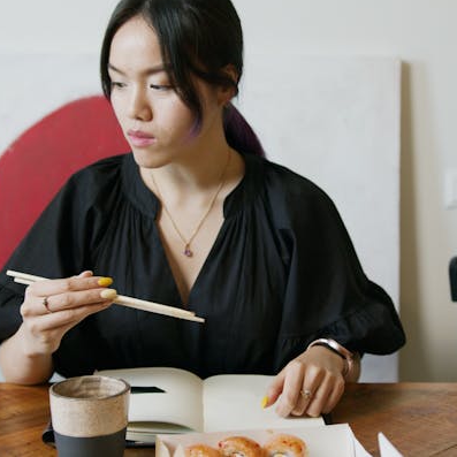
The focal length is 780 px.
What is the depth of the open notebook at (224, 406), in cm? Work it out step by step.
Endpoints: (128, 420), (324, 420)
True size ≈ 26.9 cm
Apparent size = 324 − 128 = 196 px
Depth = focal length × true size ÷ apparent size = 780 × 26.9 ÷ 196 = 107.1 cm
